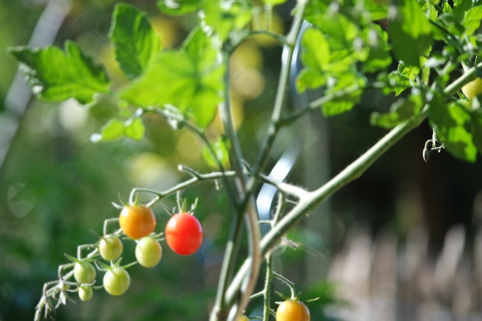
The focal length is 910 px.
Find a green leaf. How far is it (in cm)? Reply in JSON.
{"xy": [182, 80], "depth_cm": 45.4}
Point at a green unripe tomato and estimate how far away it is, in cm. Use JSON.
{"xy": [148, 252], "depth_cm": 56.2}
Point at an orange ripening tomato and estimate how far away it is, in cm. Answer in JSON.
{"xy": [137, 221], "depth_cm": 54.6}
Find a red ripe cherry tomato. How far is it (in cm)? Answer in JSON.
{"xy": [184, 233], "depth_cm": 57.3}
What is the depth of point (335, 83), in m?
0.49
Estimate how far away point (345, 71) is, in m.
0.49
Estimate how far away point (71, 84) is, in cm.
52.9
